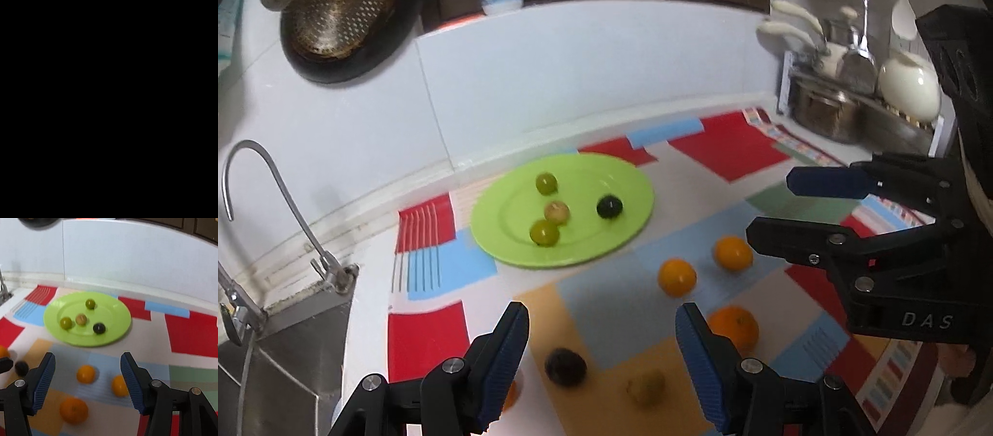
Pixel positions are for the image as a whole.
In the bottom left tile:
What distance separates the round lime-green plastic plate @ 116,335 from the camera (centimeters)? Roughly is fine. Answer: It's about 30 cm away.
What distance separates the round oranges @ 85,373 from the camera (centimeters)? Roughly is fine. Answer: It's about 22 cm away.
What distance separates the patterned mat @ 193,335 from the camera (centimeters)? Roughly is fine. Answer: It's about 32 cm away.
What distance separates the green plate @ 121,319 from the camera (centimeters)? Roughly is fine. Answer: It's about 35 cm away.
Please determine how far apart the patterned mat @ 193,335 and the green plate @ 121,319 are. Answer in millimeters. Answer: Close to 214 mm.
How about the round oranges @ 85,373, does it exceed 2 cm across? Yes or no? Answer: Yes
